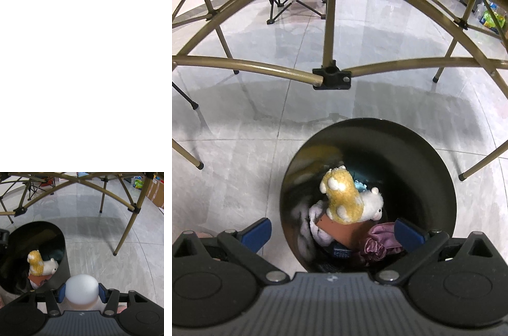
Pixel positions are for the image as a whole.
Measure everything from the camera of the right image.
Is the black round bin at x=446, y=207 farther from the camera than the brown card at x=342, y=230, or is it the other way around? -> Farther: the brown card
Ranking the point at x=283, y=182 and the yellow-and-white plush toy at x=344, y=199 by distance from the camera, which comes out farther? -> The yellow-and-white plush toy at x=344, y=199 is further away.
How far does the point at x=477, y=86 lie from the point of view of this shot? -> Its depth is about 702 millimetres.
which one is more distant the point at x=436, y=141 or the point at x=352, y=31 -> The point at x=352, y=31, by depth.
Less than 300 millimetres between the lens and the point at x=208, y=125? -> no
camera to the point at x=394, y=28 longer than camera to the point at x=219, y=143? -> yes
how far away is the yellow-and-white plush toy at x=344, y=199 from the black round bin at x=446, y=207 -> I'd say 164 millimetres.
